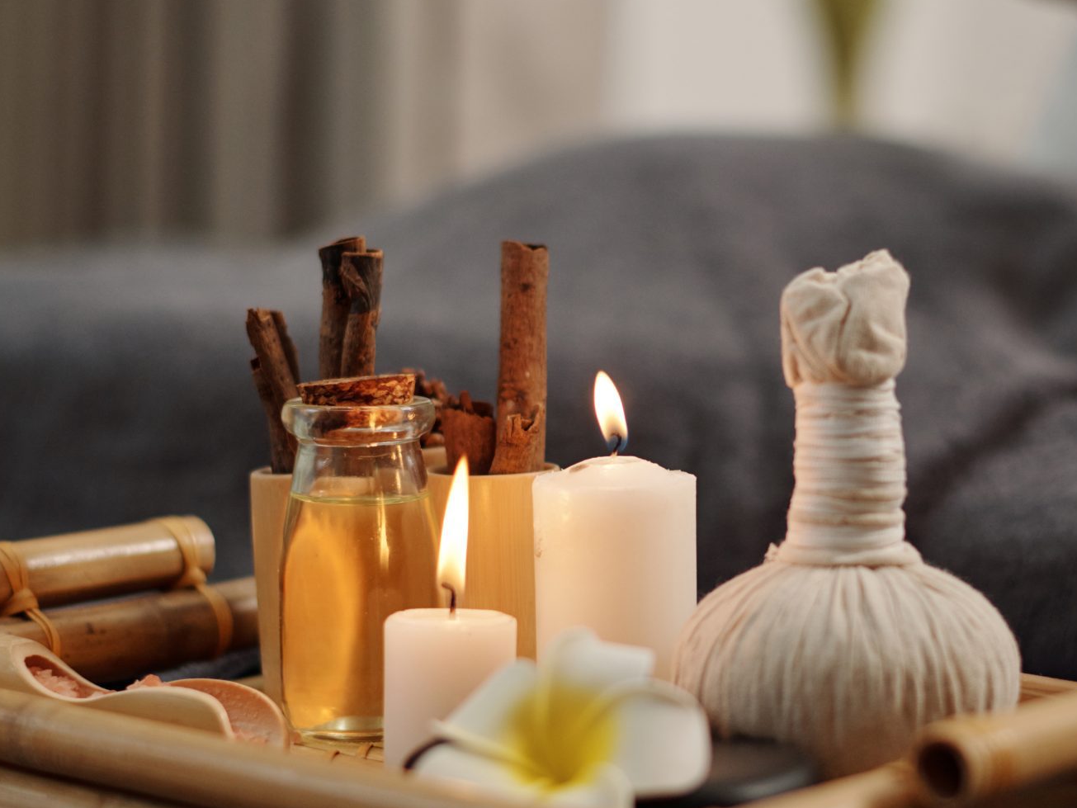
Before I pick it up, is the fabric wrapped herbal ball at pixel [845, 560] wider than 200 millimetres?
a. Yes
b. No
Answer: b
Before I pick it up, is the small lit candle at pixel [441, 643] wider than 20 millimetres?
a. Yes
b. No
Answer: a
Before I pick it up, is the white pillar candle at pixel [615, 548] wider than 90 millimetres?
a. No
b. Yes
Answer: a
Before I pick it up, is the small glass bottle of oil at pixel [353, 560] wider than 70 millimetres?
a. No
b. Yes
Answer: a
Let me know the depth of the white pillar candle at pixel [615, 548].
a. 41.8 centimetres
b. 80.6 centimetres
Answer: b
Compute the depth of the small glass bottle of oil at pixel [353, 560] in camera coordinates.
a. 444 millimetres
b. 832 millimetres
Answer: b
